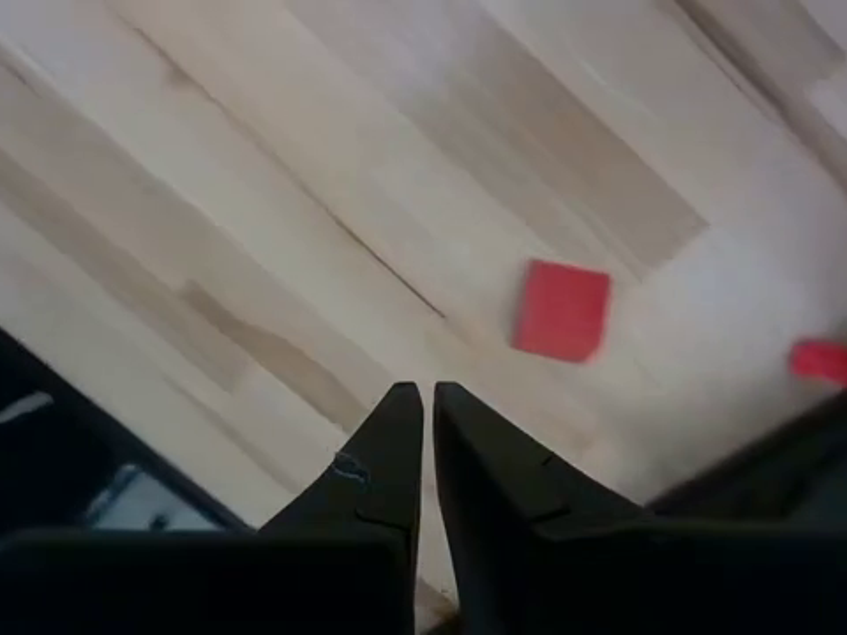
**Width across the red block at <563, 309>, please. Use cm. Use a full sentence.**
The true width of the red block at <563, 309> is 3.1cm.

